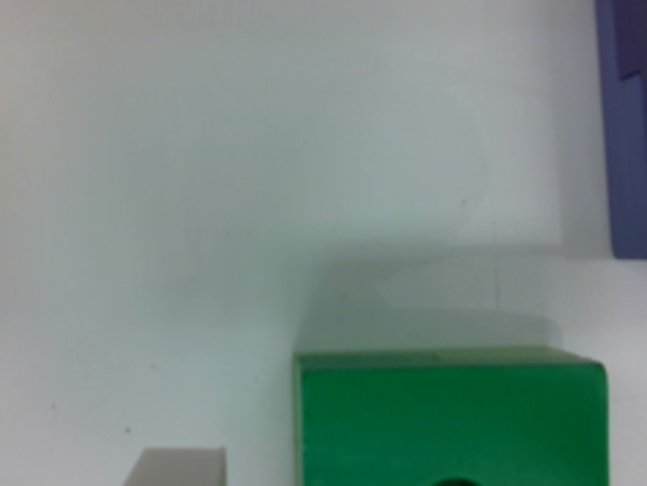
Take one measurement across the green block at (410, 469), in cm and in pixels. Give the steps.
Actual span ≈ 5.8 cm
Opposite edges: (300, 471), (608, 467)
Span in pixels = √((608 - 300)² + (471 - 467)²) = 308 px
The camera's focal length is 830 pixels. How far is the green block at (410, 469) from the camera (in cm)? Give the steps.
Depth = focal length × actual span / span in pixels = 830 × 5.8 / 308 = 15.6 cm
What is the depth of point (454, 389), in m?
0.158
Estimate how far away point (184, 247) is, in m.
0.185
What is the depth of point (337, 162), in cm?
18.6
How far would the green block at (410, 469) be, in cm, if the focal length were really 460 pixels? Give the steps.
Depth = focal length × actual span / span in pixels = 460 × 5.8 / 308 = 8.7 cm
